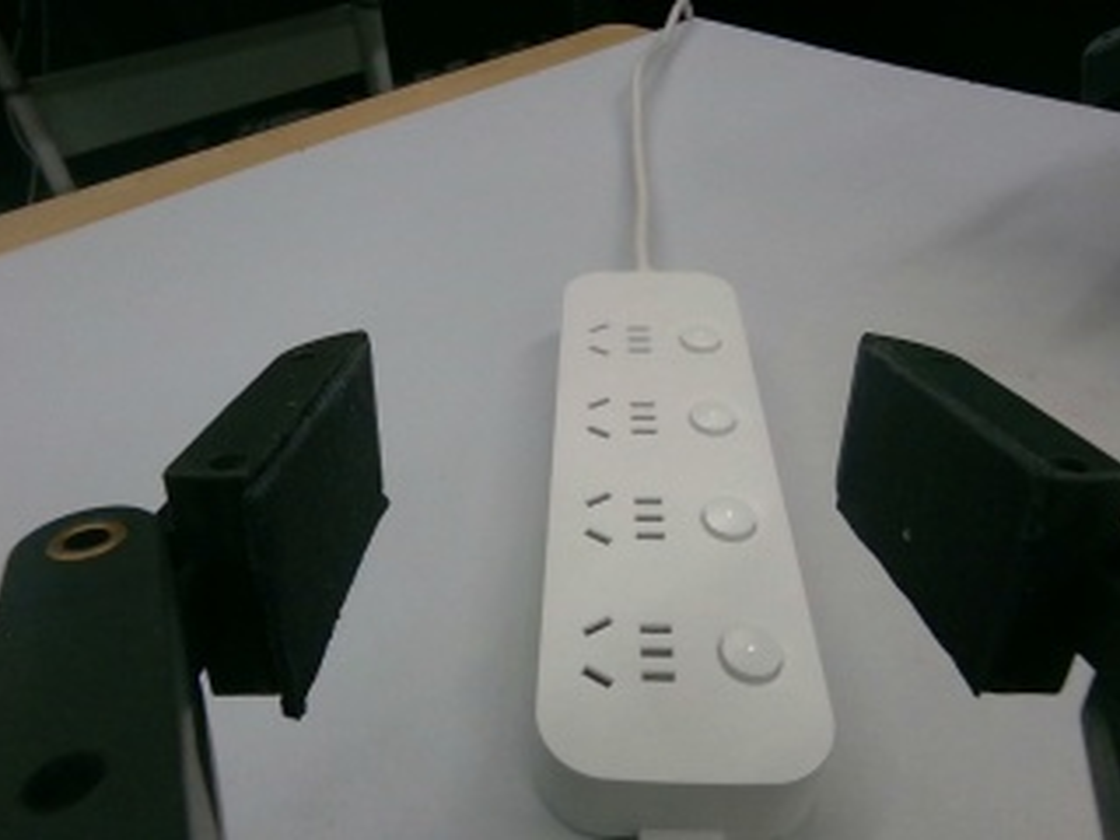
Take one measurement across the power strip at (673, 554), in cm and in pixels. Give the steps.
True size ≈ 6.7 cm
Edges: (547, 554), (796, 554)
Size in pixels = 796 - 547 = 249 px
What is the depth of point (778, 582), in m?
0.200
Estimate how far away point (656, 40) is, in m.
0.639
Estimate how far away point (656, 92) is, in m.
0.564
